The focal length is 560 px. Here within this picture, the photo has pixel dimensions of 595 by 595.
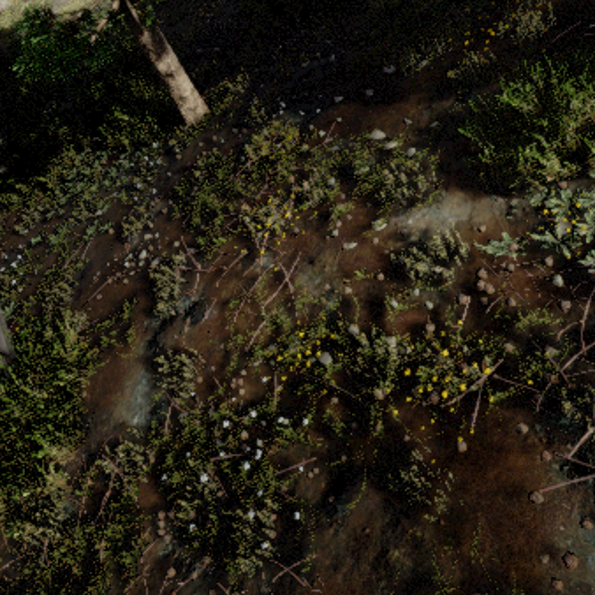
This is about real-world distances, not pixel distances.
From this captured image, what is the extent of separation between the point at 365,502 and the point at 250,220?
9.16 ft

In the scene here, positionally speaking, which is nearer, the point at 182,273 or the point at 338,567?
the point at 338,567

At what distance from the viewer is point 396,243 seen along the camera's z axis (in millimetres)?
4668

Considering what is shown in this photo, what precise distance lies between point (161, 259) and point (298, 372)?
89.7 inches

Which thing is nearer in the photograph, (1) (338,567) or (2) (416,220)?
(1) (338,567)

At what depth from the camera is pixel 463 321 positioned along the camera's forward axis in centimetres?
423

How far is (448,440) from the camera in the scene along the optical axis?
3878 mm

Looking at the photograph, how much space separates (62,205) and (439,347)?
613 centimetres

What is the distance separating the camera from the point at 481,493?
360 centimetres

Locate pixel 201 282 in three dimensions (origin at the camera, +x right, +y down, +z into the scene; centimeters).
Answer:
(-94, -17, 546)

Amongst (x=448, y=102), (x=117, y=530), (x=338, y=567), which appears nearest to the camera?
(x=338, y=567)

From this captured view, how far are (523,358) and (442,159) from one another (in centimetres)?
185

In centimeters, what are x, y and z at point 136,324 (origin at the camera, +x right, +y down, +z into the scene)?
(-161, 25, 558)

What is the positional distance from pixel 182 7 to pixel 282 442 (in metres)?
8.38

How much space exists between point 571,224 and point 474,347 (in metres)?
1.16

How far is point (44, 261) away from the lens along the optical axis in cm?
722

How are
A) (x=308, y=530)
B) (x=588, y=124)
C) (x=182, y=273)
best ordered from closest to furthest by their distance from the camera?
(x=308, y=530)
(x=588, y=124)
(x=182, y=273)

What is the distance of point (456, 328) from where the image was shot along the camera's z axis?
4.22 meters

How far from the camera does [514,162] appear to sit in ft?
14.2

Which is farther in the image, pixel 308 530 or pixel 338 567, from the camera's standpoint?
pixel 308 530

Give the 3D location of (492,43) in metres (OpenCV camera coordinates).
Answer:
(1.84, -2.43, 5.21)

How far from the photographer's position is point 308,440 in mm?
4239

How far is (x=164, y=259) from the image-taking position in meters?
5.99
